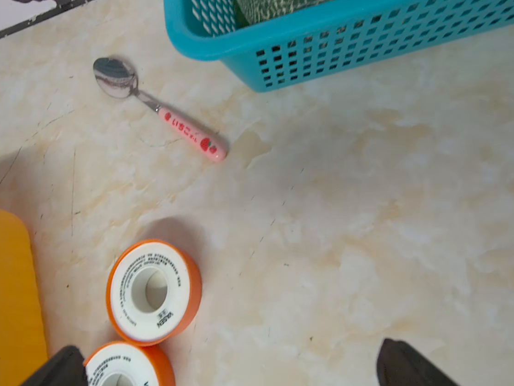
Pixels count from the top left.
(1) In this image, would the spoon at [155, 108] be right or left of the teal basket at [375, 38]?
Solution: Left
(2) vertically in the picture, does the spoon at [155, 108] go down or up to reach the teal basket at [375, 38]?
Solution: Up
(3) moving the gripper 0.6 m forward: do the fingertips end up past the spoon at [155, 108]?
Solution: Yes
